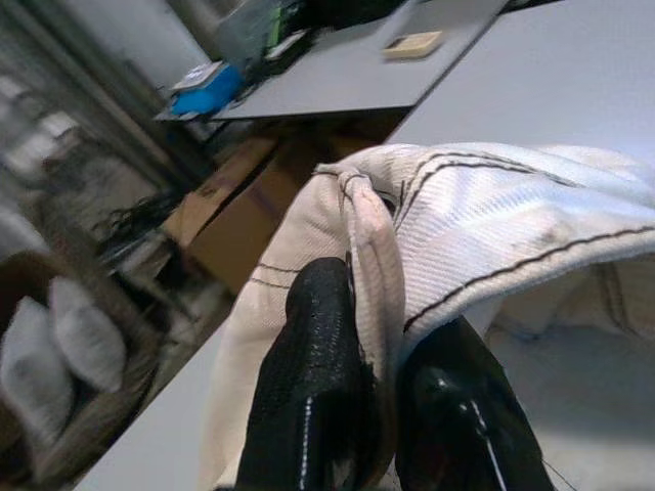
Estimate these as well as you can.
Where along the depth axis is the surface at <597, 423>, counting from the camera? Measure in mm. 210 millimeters.
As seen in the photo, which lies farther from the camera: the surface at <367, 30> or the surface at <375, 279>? The surface at <367, 30>.
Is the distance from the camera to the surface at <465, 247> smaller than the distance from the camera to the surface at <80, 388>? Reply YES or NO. YES.
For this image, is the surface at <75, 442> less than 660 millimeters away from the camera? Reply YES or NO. NO.
